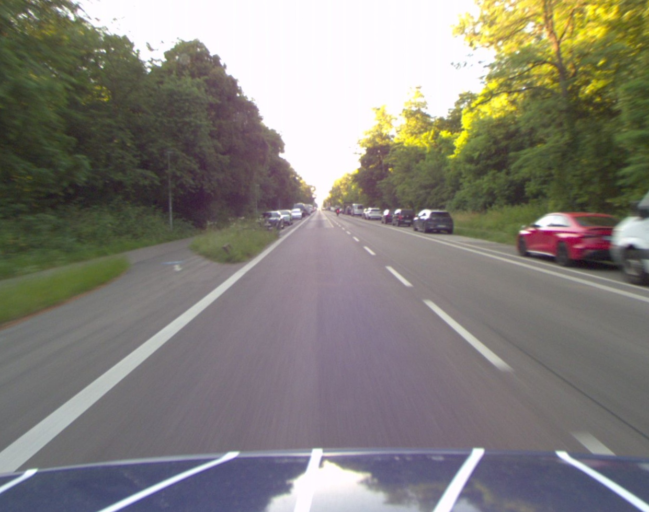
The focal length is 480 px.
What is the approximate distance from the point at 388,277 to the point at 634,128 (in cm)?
1766

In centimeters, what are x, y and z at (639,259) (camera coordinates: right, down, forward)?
(607, 4, 935)

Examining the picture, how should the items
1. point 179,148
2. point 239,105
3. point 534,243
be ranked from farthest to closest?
point 239,105 > point 179,148 > point 534,243

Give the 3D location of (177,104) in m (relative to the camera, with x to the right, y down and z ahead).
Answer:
(-9.51, -9.71, 29.52)

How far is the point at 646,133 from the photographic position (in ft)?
61.3

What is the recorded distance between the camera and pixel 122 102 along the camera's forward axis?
25.8 m

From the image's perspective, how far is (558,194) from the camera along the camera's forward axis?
29016 millimetres

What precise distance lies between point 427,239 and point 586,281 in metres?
13.3

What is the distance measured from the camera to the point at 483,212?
134ft

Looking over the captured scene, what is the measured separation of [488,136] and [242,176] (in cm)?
2112

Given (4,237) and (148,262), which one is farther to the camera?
(148,262)

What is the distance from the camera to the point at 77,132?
25.7 m

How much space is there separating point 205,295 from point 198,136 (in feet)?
76.2

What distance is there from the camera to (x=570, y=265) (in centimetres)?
1217

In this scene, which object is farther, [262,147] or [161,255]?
[262,147]

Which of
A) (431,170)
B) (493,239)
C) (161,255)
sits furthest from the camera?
(431,170)

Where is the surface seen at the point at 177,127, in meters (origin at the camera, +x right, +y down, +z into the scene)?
(-9.32, -8.11, 29.22)

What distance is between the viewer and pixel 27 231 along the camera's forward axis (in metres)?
16.3

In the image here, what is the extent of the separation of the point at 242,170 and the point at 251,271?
25.2 metres

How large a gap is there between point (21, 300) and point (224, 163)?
26.6 m

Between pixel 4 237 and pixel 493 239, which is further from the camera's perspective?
pixel 493 239

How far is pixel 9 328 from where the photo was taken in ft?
23.5

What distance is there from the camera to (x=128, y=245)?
21235mm
